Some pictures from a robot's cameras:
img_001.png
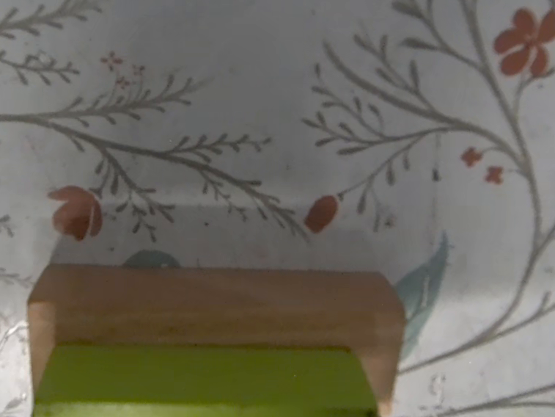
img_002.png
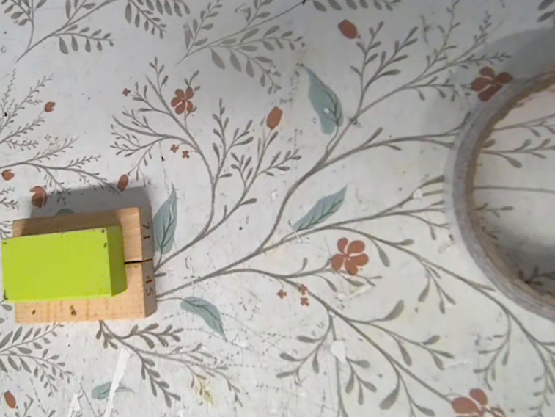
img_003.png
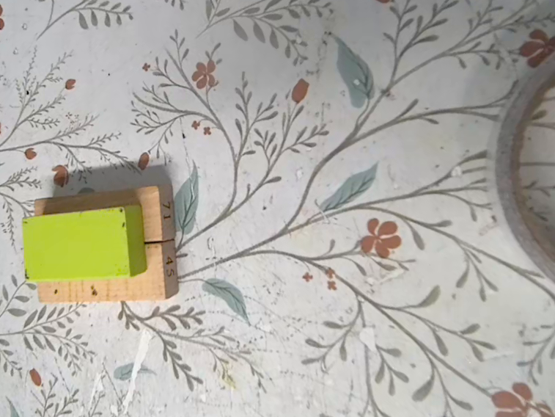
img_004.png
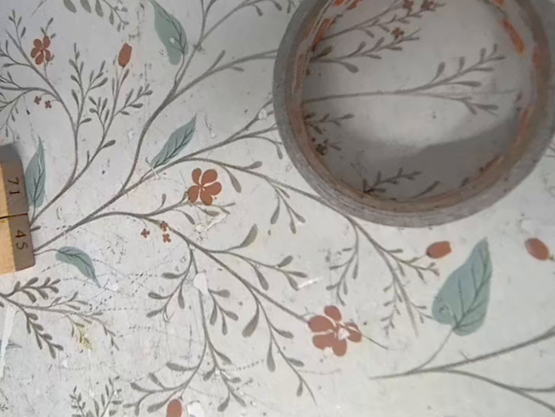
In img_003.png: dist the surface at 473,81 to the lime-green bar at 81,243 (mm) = 180
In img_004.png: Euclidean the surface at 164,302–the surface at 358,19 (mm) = 139
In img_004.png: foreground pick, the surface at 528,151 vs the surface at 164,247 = surface at 528,151
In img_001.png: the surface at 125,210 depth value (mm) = 102
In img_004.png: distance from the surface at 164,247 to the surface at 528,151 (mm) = 143
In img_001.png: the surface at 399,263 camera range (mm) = 117
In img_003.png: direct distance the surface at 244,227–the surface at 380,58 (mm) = 91
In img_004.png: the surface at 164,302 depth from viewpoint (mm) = 220
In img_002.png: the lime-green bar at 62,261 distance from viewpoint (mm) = 223
